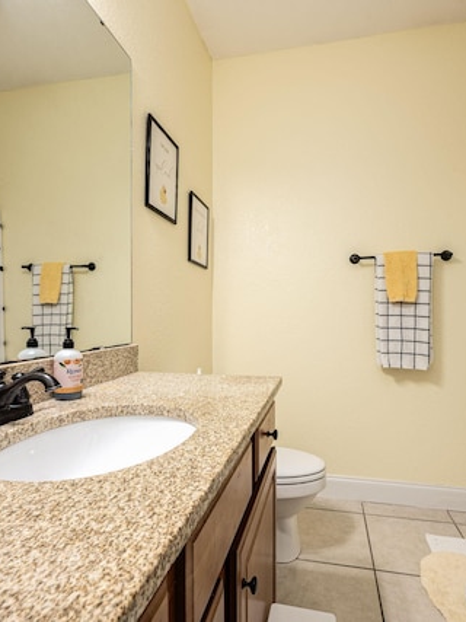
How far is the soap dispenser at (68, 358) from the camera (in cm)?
85.3
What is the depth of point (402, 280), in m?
1.788
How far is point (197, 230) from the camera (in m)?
1.859
